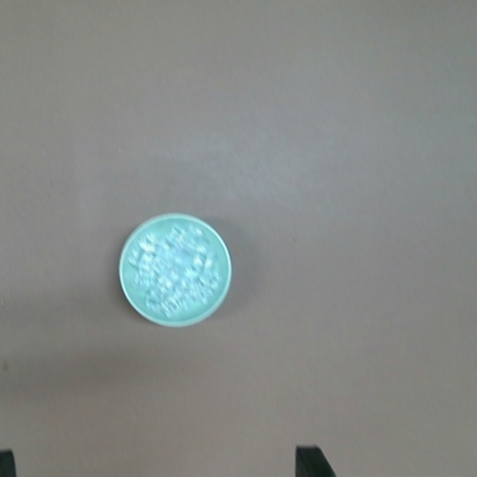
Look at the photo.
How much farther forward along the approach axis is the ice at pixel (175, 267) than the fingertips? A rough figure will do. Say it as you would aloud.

Four hundred thirty-nine millimetres.

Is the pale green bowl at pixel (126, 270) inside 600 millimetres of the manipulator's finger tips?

Yes.

